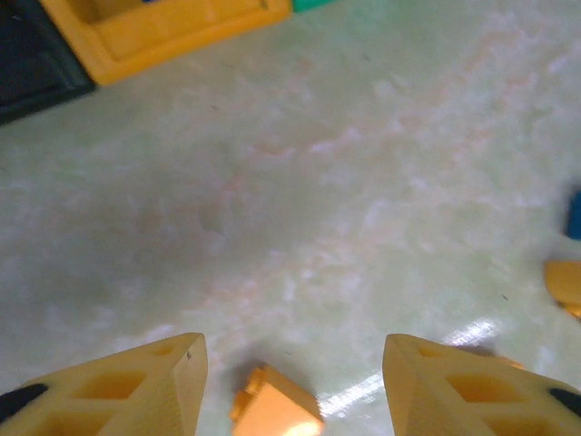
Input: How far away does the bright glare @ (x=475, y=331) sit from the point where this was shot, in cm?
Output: The camera is 22.4 centimetres from the bright glare @ (x=475, y=331).
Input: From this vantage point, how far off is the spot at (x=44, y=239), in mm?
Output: Looks like 216 millimetres.
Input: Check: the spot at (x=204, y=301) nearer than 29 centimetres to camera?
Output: Yes.
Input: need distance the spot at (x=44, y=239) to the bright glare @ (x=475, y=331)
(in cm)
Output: Roughly 27.4 centimetres.
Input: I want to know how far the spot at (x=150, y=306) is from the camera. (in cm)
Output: Roughly 21.5 centimetres.
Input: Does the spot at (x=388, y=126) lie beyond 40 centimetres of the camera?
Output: No.
